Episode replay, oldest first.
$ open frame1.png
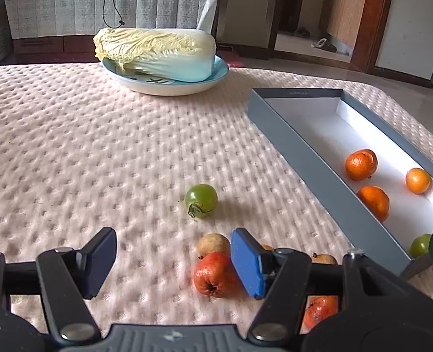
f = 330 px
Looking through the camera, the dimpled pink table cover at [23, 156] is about 31 cm away.
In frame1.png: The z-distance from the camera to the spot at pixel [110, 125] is 38 cm.
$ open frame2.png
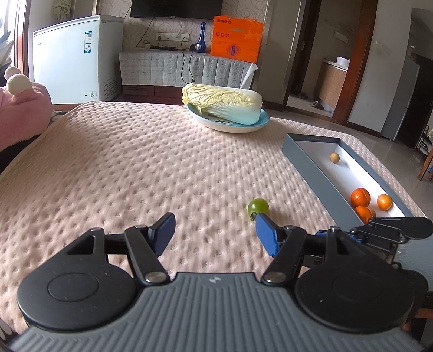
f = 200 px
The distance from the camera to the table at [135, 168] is 30 cm.
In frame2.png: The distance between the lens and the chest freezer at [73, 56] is 119 cm.
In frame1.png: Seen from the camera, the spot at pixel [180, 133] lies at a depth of 39 cm.
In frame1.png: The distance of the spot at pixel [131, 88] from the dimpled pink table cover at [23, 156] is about 19 cm.
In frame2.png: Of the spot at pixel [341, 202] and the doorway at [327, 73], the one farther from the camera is the doorway at [327, 73].
